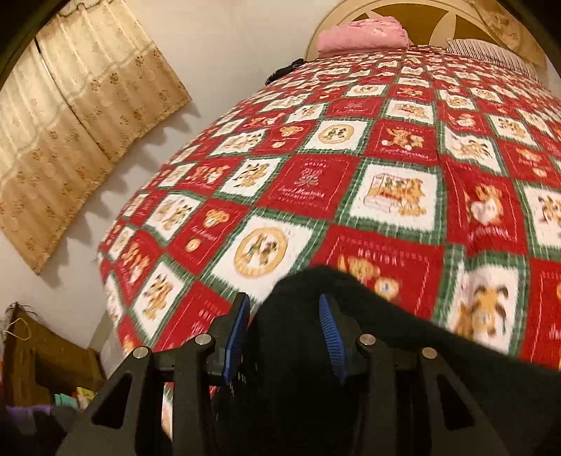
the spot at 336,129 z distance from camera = 259 millimetres
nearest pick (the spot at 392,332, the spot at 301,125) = the spot at 392,332
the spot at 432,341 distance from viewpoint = 86 millimetres
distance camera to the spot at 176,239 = 250 millimetres
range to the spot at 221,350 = 72 millimetres
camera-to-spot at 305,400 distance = 91 millimetres
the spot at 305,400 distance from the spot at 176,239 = 234 millimetres
